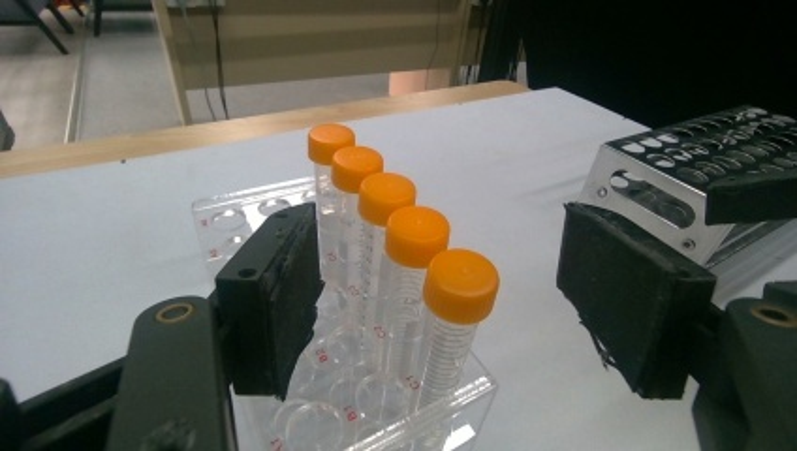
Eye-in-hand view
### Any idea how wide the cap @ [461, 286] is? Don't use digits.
twenty millimetres

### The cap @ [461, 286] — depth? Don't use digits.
one hundred thirteen millimetres

